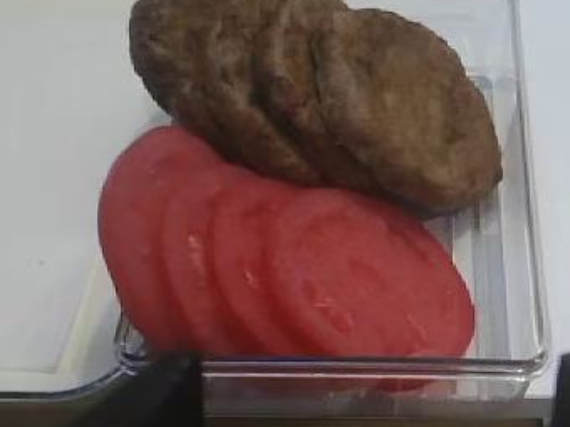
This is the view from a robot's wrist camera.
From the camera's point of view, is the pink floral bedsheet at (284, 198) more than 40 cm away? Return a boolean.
Not visible
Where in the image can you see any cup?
No cup visible
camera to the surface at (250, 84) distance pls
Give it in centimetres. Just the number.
30.8
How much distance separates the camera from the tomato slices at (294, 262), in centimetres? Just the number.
27.3
